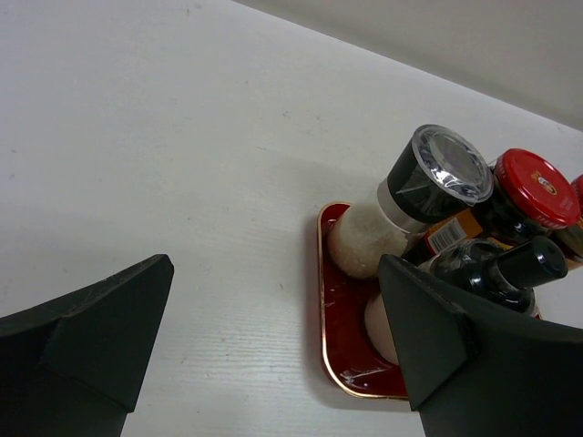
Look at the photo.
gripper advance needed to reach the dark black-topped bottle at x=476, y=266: 3 centimeters
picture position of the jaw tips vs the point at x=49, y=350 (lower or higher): higher
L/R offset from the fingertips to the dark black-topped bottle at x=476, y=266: 12 centimeters to the right
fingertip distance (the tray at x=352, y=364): 16 centimeters
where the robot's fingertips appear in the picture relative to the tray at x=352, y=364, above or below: above
